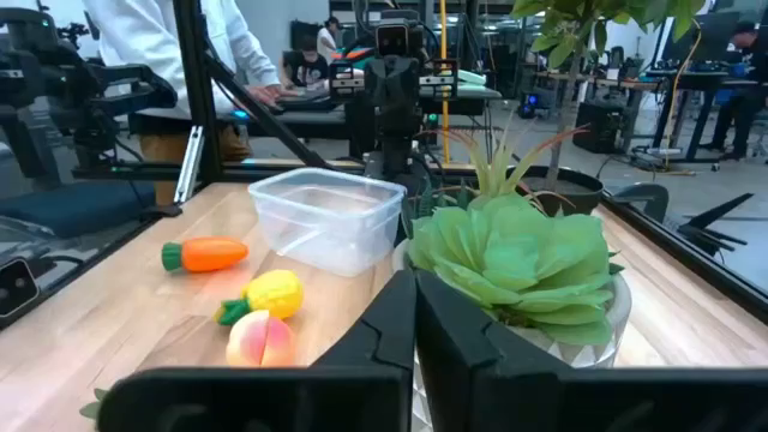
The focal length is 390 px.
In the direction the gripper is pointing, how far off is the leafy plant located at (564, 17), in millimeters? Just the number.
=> 383
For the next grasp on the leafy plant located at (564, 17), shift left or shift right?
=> right
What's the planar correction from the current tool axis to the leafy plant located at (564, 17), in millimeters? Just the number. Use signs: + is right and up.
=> [190, 115]
